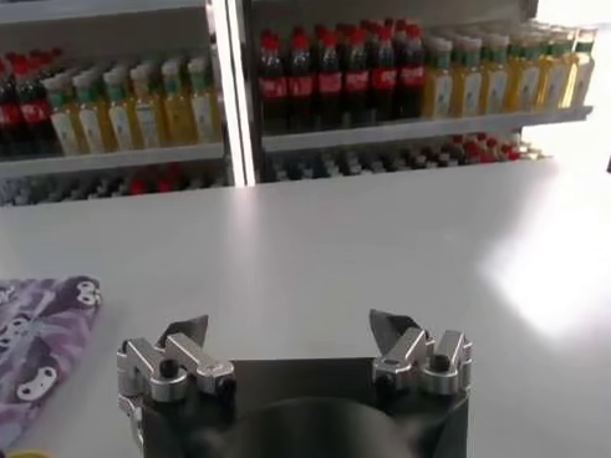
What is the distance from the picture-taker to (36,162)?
102.7 centimetres

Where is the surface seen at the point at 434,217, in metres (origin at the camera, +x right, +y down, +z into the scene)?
(0.144, -0.013, 0.467)

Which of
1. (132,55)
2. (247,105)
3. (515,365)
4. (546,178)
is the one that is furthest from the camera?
(132,55)

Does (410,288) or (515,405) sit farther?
(410,288)

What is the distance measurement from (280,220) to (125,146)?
76.9 centimetres

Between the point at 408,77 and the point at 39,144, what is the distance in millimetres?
991

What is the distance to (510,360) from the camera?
27.7cm

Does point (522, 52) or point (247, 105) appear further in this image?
point (522, 52)

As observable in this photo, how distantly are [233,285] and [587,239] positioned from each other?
1.126 ft

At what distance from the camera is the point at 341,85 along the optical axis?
1.07 metres

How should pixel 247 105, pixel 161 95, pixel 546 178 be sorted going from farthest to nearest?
1. pixel 161 95
2. pixel 247 105
3. pixel 546 178

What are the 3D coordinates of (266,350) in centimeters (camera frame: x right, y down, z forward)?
(-2.8, 8.7, 28.9)

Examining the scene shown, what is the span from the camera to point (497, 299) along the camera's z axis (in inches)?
13.15

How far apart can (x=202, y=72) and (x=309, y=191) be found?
634 millimetres

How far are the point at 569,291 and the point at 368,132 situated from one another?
0.81 meters

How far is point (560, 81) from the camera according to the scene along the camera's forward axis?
1098 mm

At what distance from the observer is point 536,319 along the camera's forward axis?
1.023 ft

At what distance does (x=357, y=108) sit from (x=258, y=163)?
30.7cm

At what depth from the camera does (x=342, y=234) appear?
0.44 meters

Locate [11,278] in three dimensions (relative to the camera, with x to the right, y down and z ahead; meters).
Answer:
(-0.295, 0.049, 0.388)

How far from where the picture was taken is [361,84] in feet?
3.47

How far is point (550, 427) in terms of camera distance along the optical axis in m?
0.23

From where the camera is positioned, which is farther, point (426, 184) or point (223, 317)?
point (426, 184)
